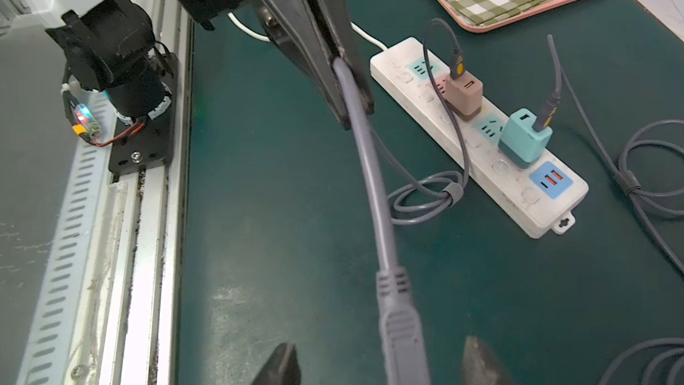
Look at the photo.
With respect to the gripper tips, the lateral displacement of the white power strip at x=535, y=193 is 16.7 centimeters to the right.
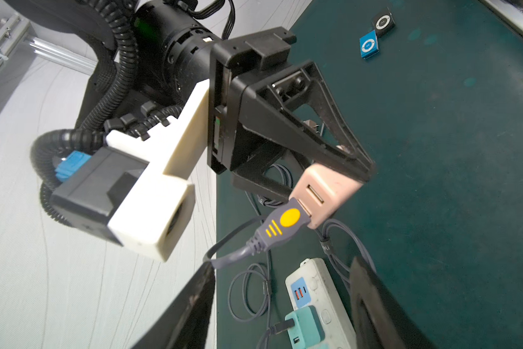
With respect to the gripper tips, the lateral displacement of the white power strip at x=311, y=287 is 5.9 centimeters to the right.
